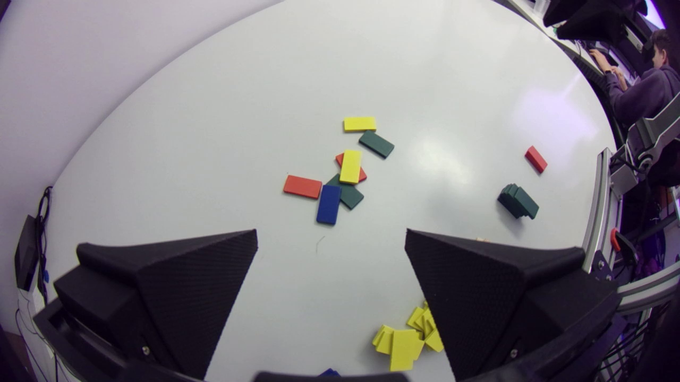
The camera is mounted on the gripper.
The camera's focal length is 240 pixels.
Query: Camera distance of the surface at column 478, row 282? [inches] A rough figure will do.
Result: 2 in.
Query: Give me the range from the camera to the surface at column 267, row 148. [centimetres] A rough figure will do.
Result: 31 cm.
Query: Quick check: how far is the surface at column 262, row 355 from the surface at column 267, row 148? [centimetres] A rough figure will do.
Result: 25 cm.
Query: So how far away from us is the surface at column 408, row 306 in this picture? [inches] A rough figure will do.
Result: 8 in.
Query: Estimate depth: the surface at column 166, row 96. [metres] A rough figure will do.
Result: 0.39 m.
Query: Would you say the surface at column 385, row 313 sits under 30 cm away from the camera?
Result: Yes.
